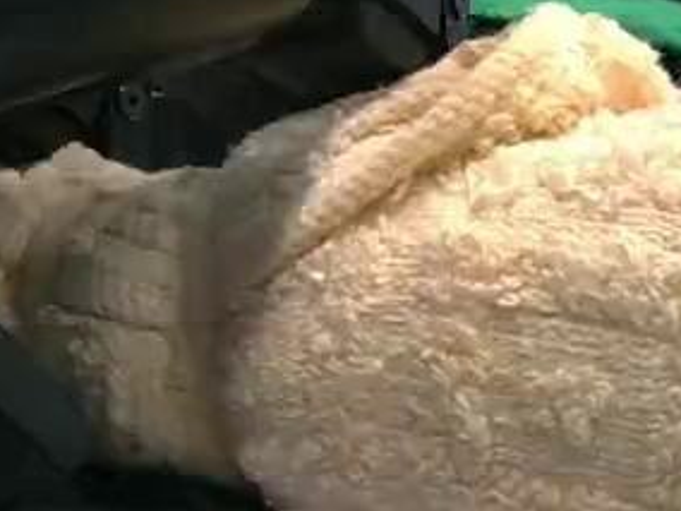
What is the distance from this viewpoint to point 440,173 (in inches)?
3.88

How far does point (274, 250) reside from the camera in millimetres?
97

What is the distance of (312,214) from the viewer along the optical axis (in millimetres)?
97

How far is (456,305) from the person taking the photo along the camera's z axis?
92 millimetres

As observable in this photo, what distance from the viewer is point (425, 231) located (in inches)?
3.72

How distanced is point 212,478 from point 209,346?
0.015 metres

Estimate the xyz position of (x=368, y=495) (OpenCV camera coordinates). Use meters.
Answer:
(0.003, 0.024, 0.096)

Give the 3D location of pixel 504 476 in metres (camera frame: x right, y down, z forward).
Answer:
(0.016, 0.021, 0.091)

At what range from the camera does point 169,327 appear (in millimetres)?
100

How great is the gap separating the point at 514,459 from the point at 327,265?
26 millimetres

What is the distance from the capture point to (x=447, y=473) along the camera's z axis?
0.093 m

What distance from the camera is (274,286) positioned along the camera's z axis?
97 millimetres

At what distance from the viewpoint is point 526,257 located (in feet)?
0.298

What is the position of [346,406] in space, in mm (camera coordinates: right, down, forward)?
(1, 15, 94)
